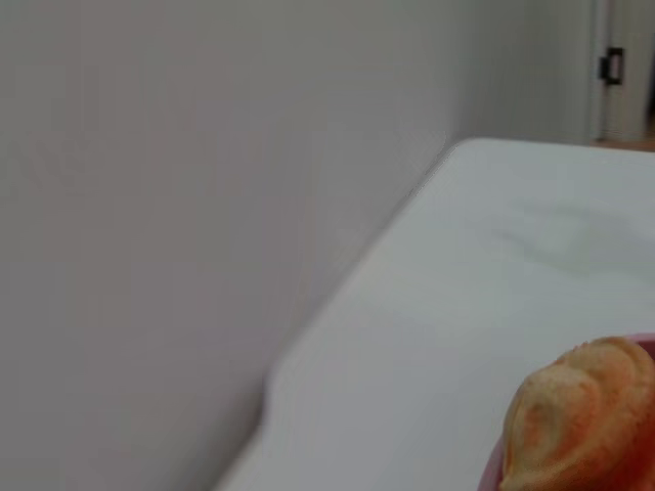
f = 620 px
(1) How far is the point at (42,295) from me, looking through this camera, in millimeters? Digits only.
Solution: 293
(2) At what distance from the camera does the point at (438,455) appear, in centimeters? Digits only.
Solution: 38.0
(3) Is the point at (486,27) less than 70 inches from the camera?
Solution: yes
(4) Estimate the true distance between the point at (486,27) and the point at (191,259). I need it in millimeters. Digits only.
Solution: 505
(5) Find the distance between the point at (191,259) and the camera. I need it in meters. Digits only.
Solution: 0.371
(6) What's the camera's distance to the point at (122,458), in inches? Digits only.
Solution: 13.6
